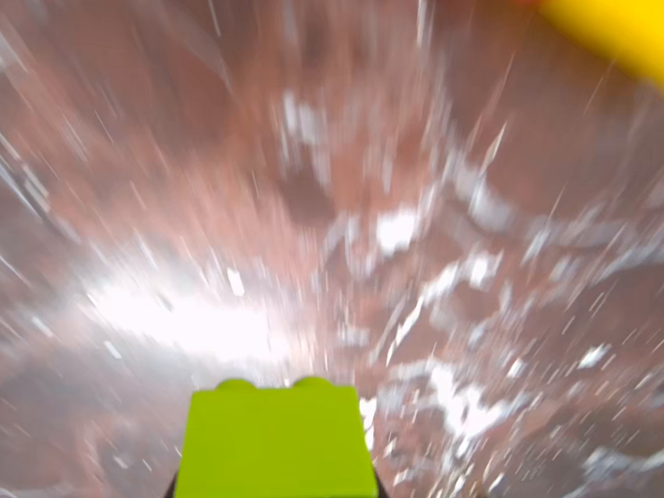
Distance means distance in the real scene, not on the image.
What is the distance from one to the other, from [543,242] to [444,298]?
5.6cm

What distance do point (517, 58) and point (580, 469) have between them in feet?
0.883

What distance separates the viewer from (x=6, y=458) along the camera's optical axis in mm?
175

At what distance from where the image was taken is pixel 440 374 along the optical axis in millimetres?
231

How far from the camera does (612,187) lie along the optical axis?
0.213 m

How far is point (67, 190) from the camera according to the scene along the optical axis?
14.0 cm

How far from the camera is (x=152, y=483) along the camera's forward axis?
205 millimetres

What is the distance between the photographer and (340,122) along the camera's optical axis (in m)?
0.162

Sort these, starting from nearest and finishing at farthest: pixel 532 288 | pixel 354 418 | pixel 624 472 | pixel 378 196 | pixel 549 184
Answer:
1. pixel 354 418
2. pixel 378 196
3. pixel 549 184
4. pixel 532 288
5. pixel 624 472

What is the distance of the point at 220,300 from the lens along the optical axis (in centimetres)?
17.6

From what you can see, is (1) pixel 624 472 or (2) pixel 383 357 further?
(1) pixel 624 472

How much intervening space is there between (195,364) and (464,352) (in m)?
0.145

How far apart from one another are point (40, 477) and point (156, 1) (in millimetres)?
218

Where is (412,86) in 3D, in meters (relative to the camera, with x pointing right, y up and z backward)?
(0.031, 0.061, -0.165)

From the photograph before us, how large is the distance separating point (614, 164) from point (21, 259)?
27.0 centimetres

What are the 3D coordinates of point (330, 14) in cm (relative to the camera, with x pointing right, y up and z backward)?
(-0.2, 8.1, -14.6)

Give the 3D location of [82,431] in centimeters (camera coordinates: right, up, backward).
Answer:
(-12.5, -8.6, -18.1)

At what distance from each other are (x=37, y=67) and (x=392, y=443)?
0.247 meters

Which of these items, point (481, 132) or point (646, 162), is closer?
point (481, 132)

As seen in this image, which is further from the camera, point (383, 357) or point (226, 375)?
point (383, 357)

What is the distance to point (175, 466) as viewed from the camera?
204 mm

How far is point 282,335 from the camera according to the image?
192mm

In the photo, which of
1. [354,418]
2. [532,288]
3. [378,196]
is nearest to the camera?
[354,418]
